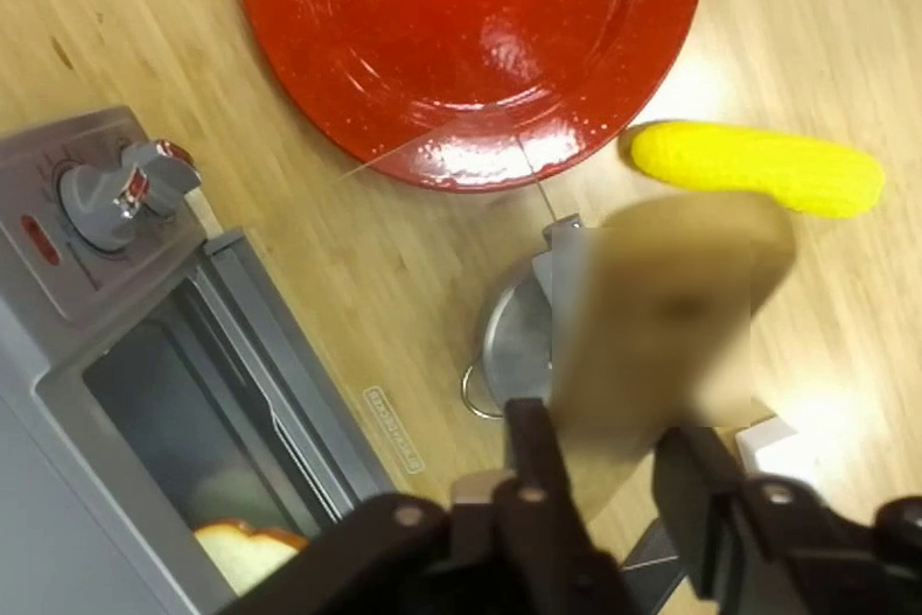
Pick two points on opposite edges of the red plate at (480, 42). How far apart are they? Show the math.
Real size ~ 23.1 cm
Edges: (269, 60), (672, 60)
Size in pixels = 672 - 269 = 403 px
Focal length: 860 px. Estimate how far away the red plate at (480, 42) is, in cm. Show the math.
Distance = focal length * real size / size in pixels = 860 * 23.1 / 403 = 49.3 cm
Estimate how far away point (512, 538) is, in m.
0.113
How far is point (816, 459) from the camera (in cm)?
61.7
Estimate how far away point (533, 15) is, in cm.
50.1
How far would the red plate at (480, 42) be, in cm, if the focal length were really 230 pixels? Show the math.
Distance = focal length * real size / size in pixels = 230 * 23.1 / 403 = 13.2 cm
